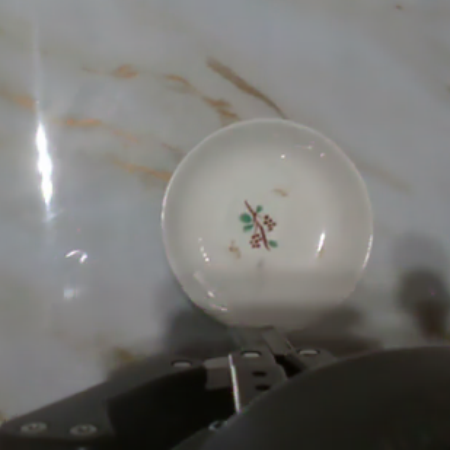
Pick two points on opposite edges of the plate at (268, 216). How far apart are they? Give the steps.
True size ≈ 10.2 cm
Opposite edges: (162, 223), (372, 223)
Size in pixels = 372 - 162 = 210 px
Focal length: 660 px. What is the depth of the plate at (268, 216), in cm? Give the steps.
Depth = focal length × true size / size in pixels = 660 × 10.2 / 210 = 32.1 cm
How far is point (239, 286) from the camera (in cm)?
32.3
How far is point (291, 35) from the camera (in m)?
0.342
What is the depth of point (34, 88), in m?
0.333
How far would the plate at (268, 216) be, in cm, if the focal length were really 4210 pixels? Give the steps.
Depth = focal length × true size / size in pixels = 4210 × 10.2 / 210 = 204.5 cm
